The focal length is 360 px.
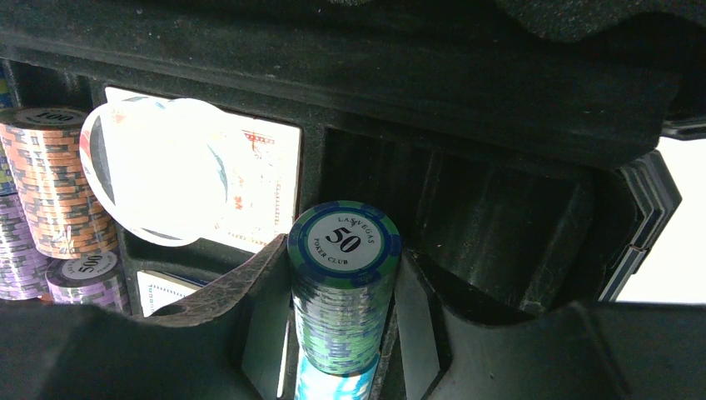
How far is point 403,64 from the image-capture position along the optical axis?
86mm

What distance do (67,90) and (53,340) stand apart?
190 mm

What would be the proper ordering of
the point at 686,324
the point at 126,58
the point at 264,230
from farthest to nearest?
the point at 264,230
the point at 126,58
the point at 686,324

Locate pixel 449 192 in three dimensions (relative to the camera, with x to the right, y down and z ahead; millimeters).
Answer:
(40, -3, 145)

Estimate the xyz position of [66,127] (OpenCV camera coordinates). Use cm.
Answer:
(-12.5, -3.1, 15.7)

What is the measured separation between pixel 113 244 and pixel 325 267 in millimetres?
140

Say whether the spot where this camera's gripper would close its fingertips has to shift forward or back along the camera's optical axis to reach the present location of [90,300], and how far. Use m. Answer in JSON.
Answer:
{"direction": "forward", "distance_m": 0.047}

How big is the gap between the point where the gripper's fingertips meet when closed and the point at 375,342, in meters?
0.044

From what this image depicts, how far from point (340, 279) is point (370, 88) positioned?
0.060m

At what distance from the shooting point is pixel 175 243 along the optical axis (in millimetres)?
161

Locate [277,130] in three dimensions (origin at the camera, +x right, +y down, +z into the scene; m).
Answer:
(-0.028, -0.027, 0.142)

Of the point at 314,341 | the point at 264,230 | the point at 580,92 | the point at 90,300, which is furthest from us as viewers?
the point at 90,300

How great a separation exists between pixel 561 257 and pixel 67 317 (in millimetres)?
134

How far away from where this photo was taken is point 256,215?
6.35 inches

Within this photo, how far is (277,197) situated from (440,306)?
3.77 inches

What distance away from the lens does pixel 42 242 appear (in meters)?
0.175

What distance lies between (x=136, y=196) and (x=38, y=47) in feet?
0.217

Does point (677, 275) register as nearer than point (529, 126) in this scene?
No

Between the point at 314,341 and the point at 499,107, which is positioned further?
the point at 314,341

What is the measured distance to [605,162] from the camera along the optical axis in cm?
8.7

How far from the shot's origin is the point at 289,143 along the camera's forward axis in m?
0.143

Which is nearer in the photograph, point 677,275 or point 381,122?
point 381,122

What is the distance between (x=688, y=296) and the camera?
15.4cm

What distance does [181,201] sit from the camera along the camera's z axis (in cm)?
16.1

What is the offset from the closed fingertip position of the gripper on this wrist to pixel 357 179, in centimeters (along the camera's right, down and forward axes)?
(0.6, -2.7, 0.4)

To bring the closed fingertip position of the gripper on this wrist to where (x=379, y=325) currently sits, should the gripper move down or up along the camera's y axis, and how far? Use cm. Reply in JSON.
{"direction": "down", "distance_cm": 3.1}

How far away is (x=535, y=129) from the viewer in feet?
0.278
